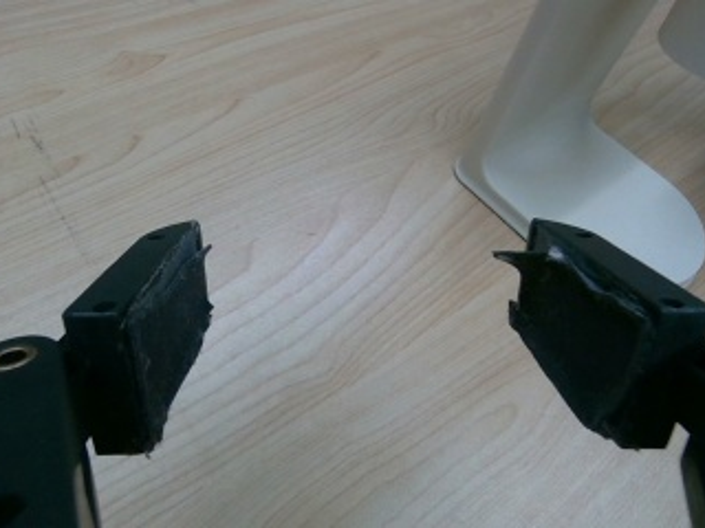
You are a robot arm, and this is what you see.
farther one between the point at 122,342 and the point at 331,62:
point at 331,62
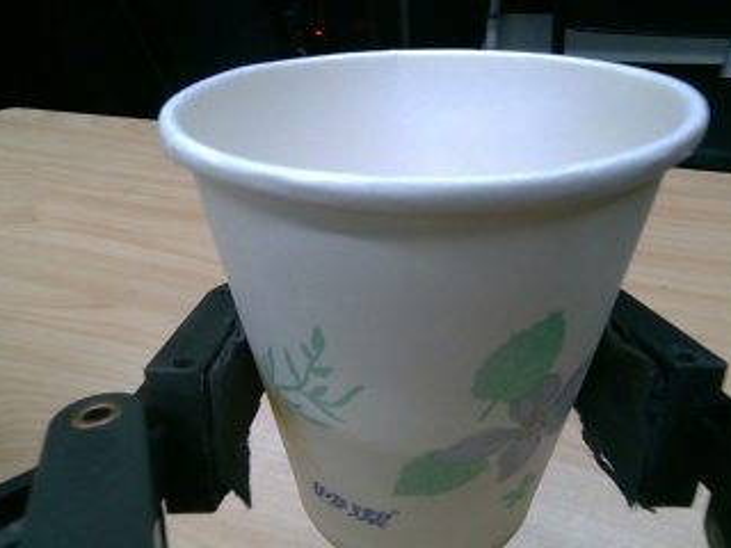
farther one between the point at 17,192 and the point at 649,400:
point at 17,192
